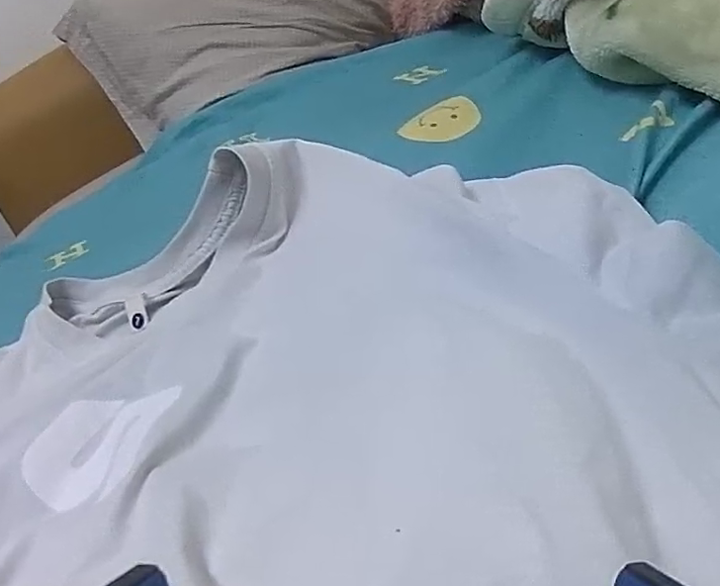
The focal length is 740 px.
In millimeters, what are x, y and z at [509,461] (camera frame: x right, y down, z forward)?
(49, 55, 234)

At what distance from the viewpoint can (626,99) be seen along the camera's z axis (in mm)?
504

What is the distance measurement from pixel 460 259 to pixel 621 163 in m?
0.147

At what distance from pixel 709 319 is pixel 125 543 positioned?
0.243 metres

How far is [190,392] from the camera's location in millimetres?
341

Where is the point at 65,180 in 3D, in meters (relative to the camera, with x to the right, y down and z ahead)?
(-0.409, -0.166, 0.967)

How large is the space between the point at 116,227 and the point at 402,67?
1.082ft

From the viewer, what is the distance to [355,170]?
1.478ft

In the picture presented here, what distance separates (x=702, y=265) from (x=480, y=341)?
0.100 meters

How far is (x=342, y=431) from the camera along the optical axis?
28.8 cm

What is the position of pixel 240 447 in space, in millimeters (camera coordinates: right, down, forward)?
(-50, 64, 300)

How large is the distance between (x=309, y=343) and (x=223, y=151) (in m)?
0.158

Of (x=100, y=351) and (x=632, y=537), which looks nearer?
(x=632, y=537)

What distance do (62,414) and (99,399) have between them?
0.026 metres

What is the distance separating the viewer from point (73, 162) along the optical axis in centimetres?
95.8

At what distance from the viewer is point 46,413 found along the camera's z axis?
0.384 m

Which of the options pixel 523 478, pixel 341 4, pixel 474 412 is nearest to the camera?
pixel 523 478

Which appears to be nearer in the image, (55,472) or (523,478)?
(523,478)

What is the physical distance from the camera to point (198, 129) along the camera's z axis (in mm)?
788

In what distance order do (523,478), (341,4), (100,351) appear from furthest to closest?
1. (341,4)
2. (100,351)
3. (523,478)

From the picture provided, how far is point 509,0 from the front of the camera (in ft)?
1.945

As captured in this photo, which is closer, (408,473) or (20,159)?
(408,473)

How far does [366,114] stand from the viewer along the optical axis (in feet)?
2.154
